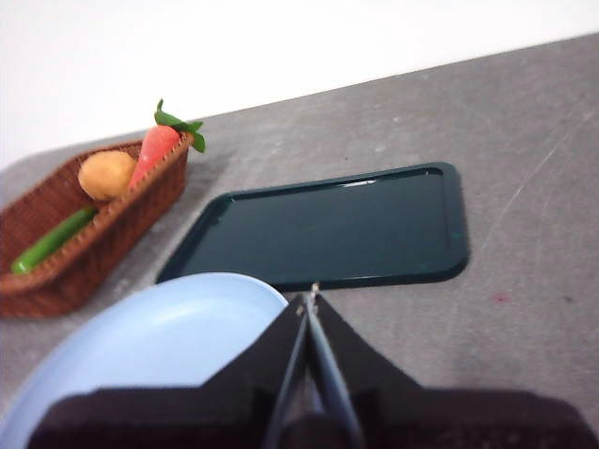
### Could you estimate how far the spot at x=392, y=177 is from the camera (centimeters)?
42.7 centimeters.

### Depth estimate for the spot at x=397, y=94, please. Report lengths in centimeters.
62.8 centimeters.

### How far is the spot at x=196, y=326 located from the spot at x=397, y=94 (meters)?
0.465 meters.

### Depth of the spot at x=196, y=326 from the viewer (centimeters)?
31.9 centimeters.

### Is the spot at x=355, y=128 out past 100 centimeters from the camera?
Nope.

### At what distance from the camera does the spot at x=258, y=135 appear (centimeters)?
65.5 centimeters.

